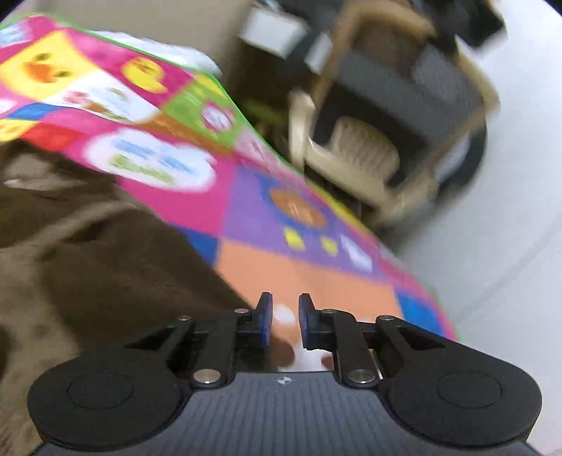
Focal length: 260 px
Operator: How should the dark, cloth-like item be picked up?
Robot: Pinch a raised fold gently.
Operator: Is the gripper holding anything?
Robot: It doesn't seem to be gripping anything, though its left finger is at or near the dark item on the left.
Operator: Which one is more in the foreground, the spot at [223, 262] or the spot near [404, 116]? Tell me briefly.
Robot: The spot at [223, 262] is in front.
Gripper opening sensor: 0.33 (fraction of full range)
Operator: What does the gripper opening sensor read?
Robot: The gripper opening sensor reads 0.33 of its full range.
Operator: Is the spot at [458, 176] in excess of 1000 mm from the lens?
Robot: No.
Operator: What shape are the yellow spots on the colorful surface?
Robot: They are roundish.
